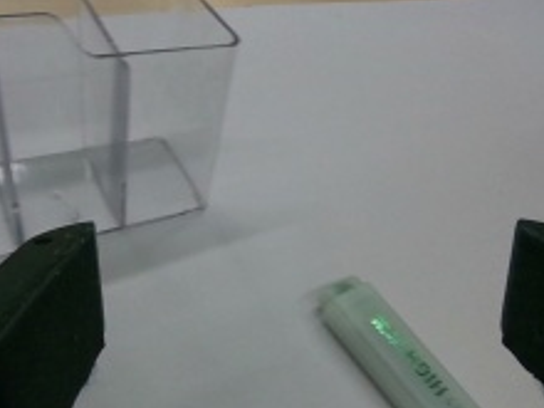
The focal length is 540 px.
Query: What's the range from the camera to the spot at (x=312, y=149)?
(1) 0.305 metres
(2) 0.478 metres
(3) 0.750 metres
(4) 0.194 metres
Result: (1) 0.305 metres
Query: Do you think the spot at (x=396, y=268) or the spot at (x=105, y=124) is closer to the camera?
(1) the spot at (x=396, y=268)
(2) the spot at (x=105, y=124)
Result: (2) the spot at (x=105, y=124)
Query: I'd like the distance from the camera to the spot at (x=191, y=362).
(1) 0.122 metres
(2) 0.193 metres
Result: (2) 0.193 metres
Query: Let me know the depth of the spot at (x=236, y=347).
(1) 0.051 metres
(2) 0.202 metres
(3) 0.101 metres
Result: (2) 0.202 metres
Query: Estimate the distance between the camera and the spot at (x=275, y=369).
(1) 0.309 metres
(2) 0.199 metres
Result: (2) 0.199 metres
